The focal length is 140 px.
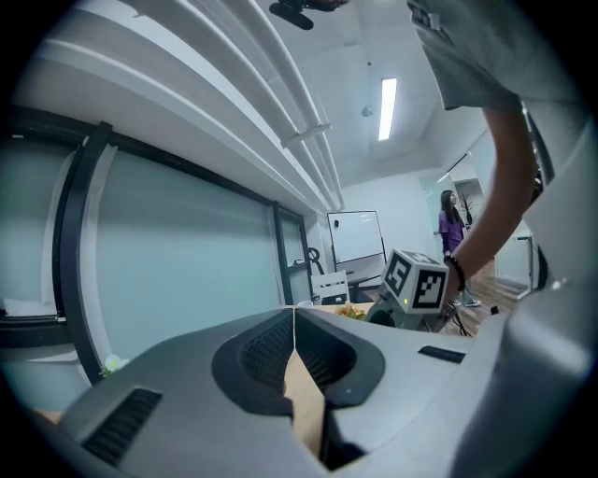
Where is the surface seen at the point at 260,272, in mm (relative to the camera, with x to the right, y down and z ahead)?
(-350, 312, 1324)

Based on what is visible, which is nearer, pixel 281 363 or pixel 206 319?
pixel 281 363

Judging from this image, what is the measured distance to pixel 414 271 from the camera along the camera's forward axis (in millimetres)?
137

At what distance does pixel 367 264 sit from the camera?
105.22 inches

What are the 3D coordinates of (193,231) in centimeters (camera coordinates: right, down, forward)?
(-64.9, -5.8, 77.7)

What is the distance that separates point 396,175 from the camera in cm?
264.9

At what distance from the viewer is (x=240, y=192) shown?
1203mm

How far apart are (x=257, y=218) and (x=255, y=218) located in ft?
0.097

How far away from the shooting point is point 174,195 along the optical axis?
0.668 meters

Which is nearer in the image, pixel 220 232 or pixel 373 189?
pixel 220 232

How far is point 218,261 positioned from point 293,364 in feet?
2.688

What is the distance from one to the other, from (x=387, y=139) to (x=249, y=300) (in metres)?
3.741

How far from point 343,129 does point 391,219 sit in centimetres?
208.1

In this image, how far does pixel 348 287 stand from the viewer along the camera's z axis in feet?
4.479

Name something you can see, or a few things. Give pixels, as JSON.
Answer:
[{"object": "person", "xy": [450, 218]}]

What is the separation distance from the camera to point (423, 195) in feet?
7.916

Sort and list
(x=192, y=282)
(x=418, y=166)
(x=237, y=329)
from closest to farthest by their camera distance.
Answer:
(x=237, y=329) < (x=192, y=282) < (x=418, y=166)

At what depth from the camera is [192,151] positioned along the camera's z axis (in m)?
0.644
